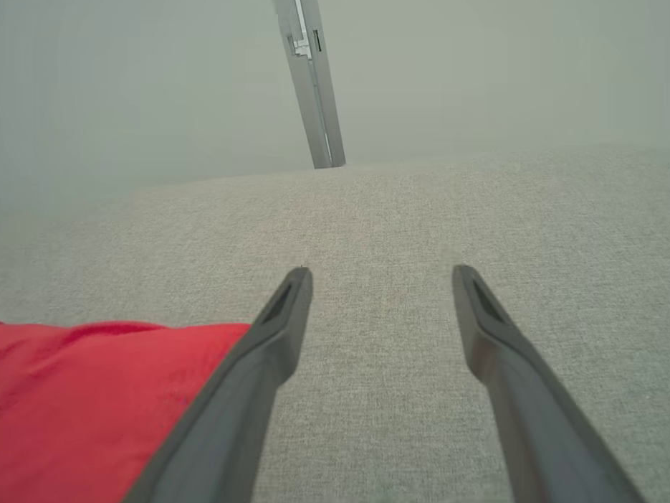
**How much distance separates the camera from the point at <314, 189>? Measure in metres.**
0.399 m

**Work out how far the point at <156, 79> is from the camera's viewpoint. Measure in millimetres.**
726 mm

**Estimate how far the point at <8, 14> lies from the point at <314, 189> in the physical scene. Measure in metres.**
0.780 m

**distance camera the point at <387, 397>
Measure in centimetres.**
18.4 cm

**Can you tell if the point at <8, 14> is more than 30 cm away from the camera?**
Yes

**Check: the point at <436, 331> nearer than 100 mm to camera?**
No

